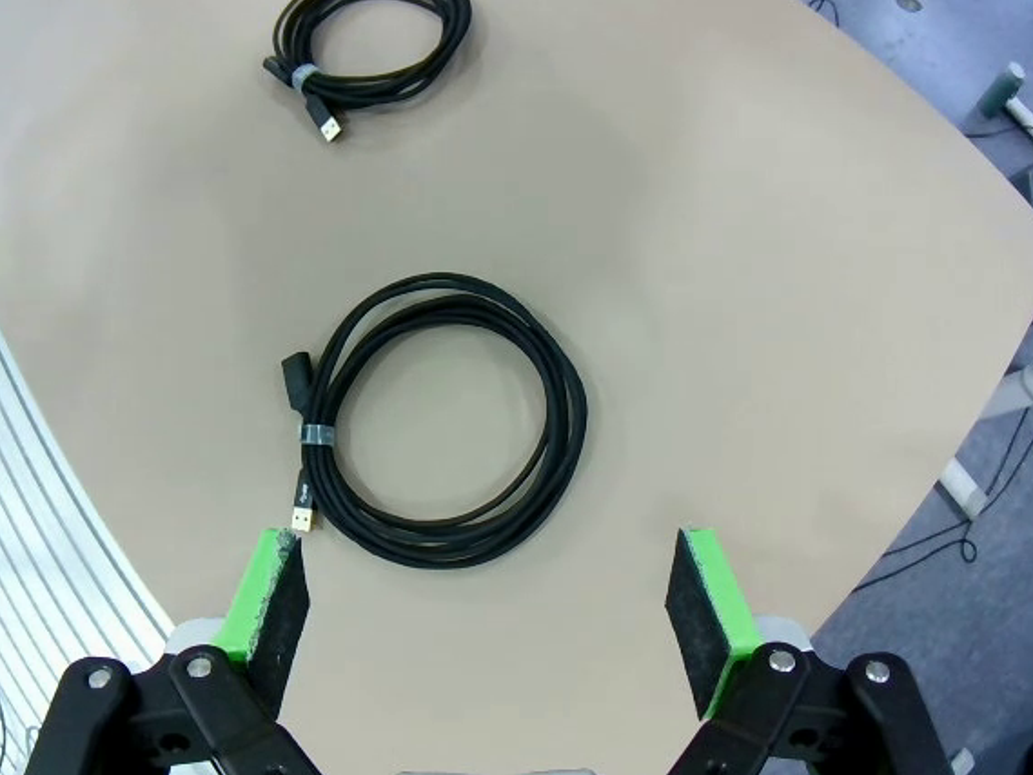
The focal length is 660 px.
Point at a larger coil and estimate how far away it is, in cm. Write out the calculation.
Pixel: (569, 421)
Endpoints: (320, 515), (552, 337)
Size in the image = sqrt((552 - 320)**2 + (515 - 337)**2) = 292 px
Actual size ~ 15.5 cm
Depth = focal length * actual size / size in the image = 660 * 15.5 / 292 = 35.0 cm
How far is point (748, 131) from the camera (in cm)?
36.4
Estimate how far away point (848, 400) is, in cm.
32.6
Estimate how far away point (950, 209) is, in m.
0.334
